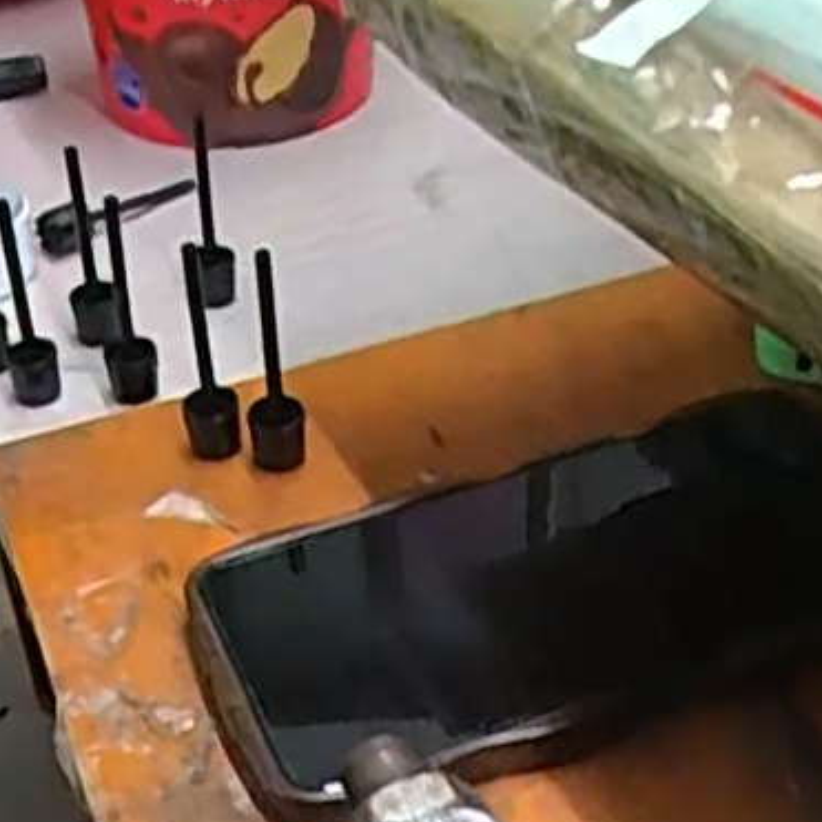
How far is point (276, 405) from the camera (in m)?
0.368
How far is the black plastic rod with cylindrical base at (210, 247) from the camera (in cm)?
45.0
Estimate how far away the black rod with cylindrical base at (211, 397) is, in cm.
38.2
